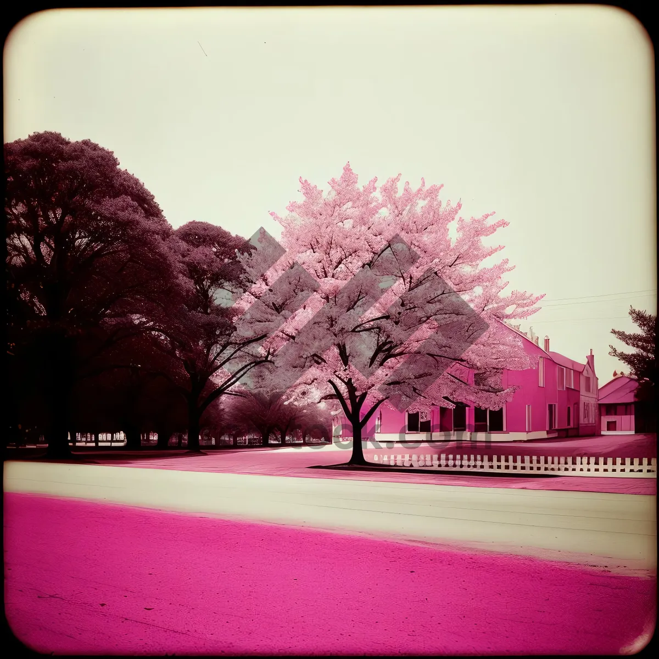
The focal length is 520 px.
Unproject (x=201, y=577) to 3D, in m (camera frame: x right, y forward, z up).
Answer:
(-1.08, 4.43, -2.11)

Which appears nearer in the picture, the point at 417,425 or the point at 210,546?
the point at 210,546

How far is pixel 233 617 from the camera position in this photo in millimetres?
3869

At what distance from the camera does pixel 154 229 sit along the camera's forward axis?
35.3 ft

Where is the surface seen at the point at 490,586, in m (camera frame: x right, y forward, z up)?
(1.29, 4.18, -2.05)

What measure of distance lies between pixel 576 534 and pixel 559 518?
727 millimetres

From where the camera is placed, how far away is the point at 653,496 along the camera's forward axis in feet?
20.8

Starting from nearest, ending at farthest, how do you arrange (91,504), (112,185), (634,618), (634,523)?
(634,618) < (634,523) < (91,504) < (112,185)

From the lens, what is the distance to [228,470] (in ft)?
35.2

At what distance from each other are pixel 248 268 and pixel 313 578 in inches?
310

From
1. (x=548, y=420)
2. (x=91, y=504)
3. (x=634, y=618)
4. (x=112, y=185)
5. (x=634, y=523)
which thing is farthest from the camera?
(x=548, y=420)

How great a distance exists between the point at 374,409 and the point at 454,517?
578cm

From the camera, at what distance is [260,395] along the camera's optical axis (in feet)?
38.1

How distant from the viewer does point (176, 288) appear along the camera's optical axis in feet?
36.6

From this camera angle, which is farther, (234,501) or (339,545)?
(234,501)

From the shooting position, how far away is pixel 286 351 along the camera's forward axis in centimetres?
1136

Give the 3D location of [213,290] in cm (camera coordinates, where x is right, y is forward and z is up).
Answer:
(-252, 1137, 84)

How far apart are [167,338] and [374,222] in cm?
512

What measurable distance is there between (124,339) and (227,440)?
3.73 m

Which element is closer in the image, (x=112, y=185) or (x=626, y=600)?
(x=626, y=600)

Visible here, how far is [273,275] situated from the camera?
11555 millimetres

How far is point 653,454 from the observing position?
943 cm

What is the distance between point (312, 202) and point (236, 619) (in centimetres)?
850
